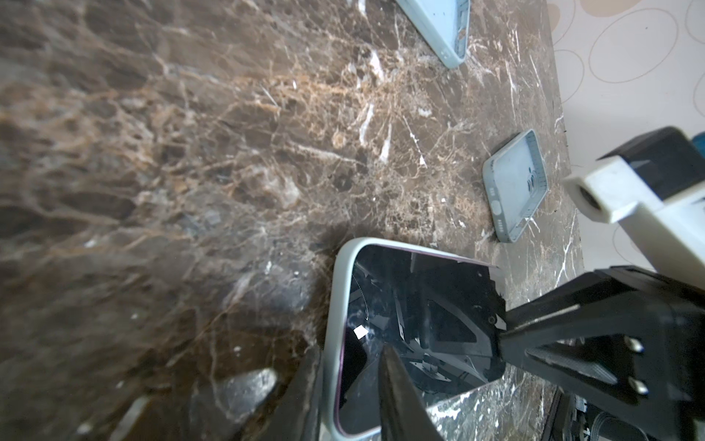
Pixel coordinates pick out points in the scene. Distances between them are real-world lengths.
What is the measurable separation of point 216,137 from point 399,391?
9.3 centimetres

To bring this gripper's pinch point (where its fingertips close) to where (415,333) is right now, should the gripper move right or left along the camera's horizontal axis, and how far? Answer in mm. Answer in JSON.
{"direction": "right", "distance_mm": 33}

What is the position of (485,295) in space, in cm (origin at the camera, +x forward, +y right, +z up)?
(17.2, 9.5, -4.9)

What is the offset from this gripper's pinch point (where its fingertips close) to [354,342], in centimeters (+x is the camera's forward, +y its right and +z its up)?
(0.4, 0.3, 0.6)

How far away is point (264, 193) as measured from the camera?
0.299 ft

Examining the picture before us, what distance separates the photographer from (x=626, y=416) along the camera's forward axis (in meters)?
0.133

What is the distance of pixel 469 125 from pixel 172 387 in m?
0.235

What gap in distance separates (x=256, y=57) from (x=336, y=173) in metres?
0.052

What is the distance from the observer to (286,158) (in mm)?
98

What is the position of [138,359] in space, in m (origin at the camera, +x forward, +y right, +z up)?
(0.066, -0.056, -0.035)

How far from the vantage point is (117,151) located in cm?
6.6

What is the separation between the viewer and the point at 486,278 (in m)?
0.175

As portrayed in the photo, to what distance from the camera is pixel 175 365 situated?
0.071 m

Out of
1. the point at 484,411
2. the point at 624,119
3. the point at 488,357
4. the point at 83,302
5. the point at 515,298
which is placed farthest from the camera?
the point at 624,119

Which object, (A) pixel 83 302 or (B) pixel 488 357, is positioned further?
(B) pixel 488 357

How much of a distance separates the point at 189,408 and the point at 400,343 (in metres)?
0.083

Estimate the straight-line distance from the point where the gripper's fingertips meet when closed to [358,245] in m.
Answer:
0.042

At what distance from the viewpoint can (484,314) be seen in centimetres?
16.7

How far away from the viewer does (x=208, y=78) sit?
8.2 cm

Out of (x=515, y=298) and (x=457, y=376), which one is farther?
(x=515, y=298)

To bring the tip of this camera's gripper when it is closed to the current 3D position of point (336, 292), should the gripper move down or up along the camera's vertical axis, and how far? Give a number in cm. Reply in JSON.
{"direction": "up", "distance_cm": 2.4}

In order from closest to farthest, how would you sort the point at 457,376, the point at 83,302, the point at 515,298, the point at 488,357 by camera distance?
the point at 83,302
the point at 457,376
the point at 488,357
the point at 515,298

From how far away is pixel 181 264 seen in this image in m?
0.074

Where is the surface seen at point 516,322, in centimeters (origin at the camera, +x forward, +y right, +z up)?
(17.0, 11.5, -6.6)

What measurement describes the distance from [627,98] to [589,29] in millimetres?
142

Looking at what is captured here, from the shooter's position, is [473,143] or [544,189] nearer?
[473,143]

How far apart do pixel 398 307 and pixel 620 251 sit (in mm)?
654
